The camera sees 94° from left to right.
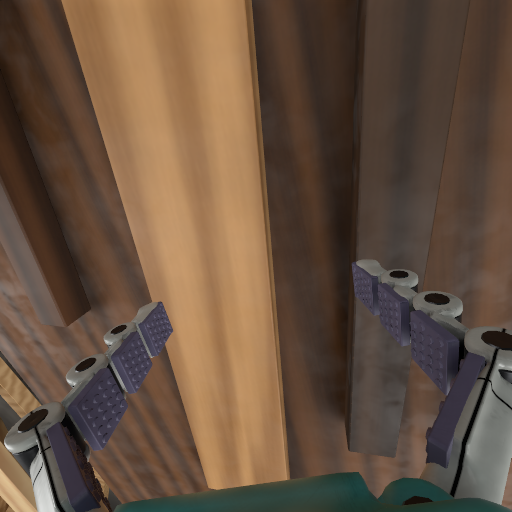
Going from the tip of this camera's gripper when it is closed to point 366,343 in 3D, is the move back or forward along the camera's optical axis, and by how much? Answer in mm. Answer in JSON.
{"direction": "forward", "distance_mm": 66}

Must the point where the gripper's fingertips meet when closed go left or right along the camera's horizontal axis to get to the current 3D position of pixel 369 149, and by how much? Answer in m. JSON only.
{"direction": "right", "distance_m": 0.072}

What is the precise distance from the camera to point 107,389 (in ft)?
0.31

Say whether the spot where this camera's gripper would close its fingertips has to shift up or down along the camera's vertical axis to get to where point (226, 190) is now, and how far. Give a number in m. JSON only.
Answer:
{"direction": "up", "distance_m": 0.079}

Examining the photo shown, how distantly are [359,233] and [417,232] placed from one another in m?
0.04

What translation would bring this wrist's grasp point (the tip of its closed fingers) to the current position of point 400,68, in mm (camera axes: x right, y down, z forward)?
(81, -132, -12)

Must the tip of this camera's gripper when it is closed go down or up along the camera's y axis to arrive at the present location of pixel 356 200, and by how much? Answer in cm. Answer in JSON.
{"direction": "up", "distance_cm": 6.6}

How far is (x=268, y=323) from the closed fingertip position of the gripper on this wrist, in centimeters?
9.8

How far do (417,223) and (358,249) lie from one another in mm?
42

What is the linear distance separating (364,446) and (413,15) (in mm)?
372

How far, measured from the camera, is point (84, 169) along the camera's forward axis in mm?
242

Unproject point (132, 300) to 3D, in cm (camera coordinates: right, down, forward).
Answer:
(-15.4, 5.6, 29.8)

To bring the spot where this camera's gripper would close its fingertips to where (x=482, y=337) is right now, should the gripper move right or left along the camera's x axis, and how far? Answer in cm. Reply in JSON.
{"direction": "right", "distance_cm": 6.4}

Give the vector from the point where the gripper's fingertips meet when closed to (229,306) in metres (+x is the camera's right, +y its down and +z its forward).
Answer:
(-0.028, 0.024, 0.090)

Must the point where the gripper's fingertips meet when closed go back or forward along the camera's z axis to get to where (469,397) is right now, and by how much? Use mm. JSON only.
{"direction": "back", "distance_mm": 92}

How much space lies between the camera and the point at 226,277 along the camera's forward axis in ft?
0.74

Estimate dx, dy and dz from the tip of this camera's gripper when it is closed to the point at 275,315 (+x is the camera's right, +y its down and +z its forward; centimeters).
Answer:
(1.9, 3.7, 10.3)

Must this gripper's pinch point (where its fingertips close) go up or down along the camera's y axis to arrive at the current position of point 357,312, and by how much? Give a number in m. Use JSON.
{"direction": "down", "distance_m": 0.022}

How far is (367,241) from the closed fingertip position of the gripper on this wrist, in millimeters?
95

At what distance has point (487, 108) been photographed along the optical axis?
0.17 meters
